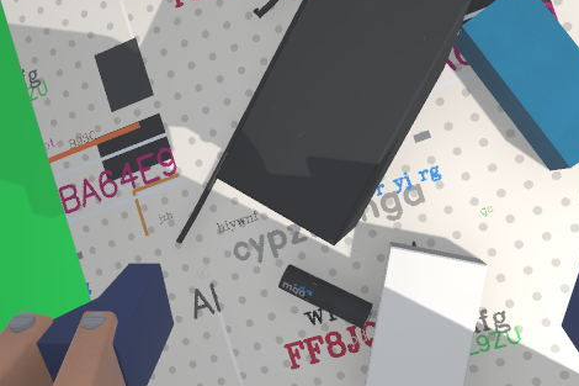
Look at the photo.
**In the left-right direction, how far is the battery at (325,296) from the fingers in centimetres?**
1.0 to the left

**Distance of the block at (542,79) from the gripper fingertips in centimetres? Digits only.**
14.4

**Determine the displacement, expressed in the gripper frame, that brings the fingertips to the box at (345,93). I need it in centimetres.**
0.4 to the left; 3.8 up; 6.0 forward

**Determine the vertical component, in the gripper camera image, of the surface at (410,56)'s offset from the gripper's pointing line. I need it in centimetres.**
5.0 up

**Which way should you move, and how far in each direction, so you point directly at the box at (423,334) in centimetres?**
3.8 to the right; 8.2 down

**Looking through the gripper camera, what's the vertical distance between the gripper's aim line and the battery at (325,296) in centimetres?**
7.6 down

